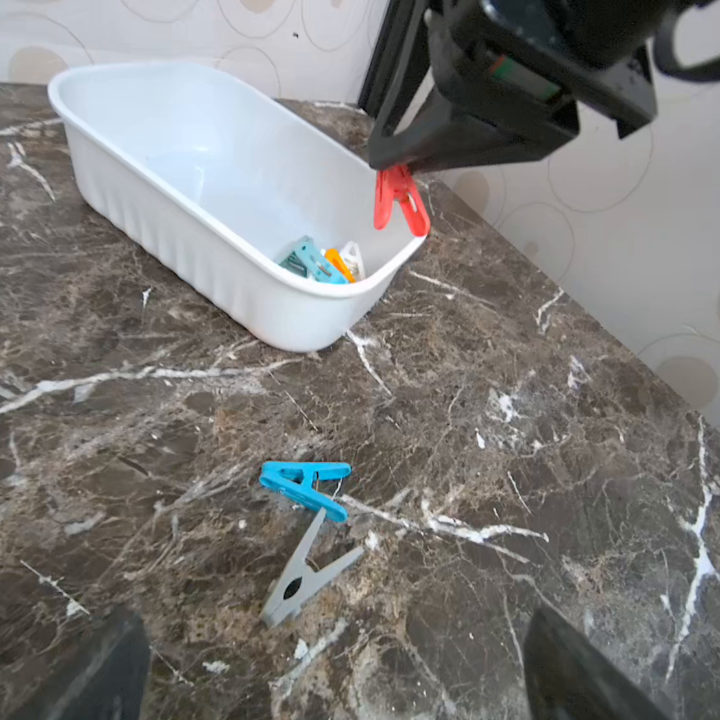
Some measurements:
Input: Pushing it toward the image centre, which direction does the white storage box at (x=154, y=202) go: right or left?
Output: Right.
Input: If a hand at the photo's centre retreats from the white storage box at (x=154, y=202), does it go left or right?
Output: Right.
